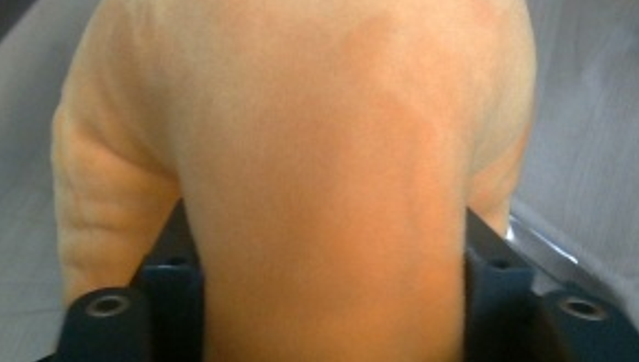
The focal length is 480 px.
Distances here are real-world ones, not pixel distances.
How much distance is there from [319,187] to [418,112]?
0.020 m

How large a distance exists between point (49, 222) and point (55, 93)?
0.061 metres

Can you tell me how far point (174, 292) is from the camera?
74 millimetres

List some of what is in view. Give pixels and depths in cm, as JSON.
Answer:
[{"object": "plush", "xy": [323, 134], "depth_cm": 7.5}]

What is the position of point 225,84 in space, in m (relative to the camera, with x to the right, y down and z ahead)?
(-0.016, -0.016, 0.078)

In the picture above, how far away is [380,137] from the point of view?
7.6 centimetres

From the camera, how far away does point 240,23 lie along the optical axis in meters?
0.079

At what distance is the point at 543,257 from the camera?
0.203 metres

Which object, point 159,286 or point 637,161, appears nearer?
point 159,286

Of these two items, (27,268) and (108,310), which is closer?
(108,310)

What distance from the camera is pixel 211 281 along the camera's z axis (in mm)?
77

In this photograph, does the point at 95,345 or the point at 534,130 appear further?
the point at 534,130

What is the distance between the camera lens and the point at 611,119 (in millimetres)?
218

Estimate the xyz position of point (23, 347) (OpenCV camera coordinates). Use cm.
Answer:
(-12.6, 7.1, 18.7)

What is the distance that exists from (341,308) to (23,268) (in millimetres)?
181

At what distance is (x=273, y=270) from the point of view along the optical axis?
7.4 cm

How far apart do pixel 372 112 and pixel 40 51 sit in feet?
0.671

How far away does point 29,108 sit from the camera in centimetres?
21.0
